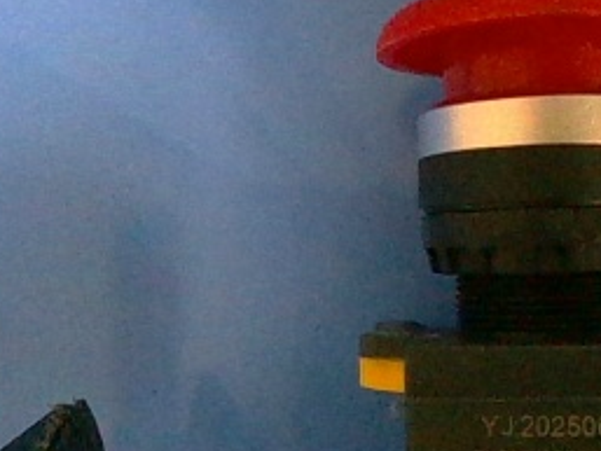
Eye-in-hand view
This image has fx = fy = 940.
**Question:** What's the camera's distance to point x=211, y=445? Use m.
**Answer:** 0.130 metres

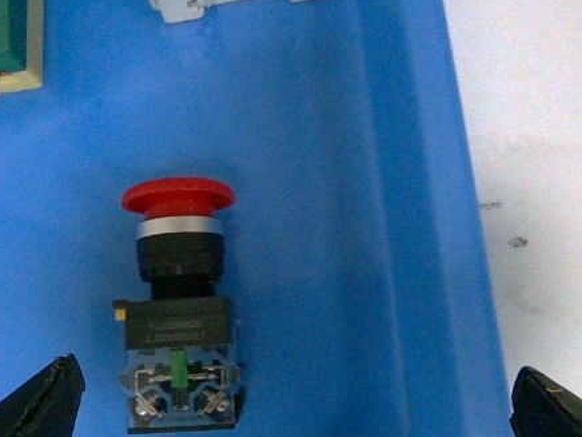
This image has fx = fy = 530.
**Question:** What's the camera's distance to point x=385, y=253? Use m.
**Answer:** 0.193 metres

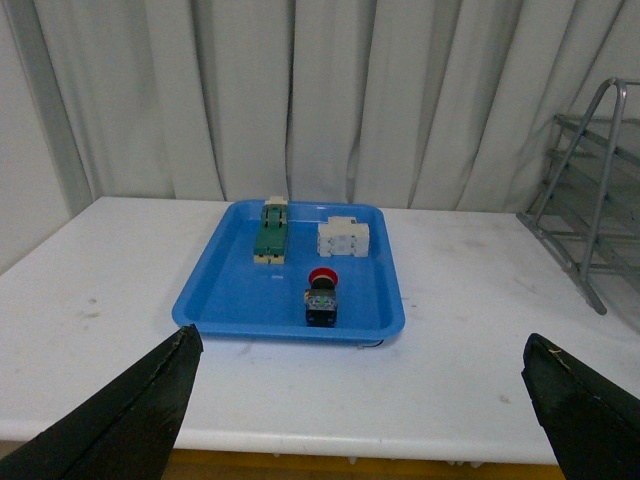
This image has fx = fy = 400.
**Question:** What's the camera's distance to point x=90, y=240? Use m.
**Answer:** 0.626 metres

